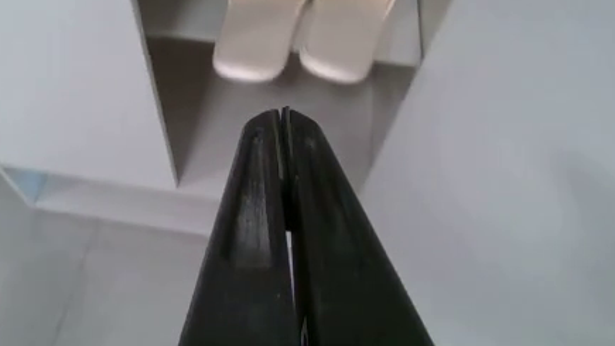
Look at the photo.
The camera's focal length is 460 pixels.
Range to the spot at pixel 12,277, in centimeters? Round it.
70 centimeters from the camera.

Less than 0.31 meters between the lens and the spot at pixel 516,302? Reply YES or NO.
NO

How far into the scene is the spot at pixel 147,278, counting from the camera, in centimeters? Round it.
It's about 72 centimeters away.

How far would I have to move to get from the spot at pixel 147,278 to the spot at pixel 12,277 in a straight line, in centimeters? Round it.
roughly 22 centimeters

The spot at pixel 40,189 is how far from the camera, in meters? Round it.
About 0.76 meters from the camera.

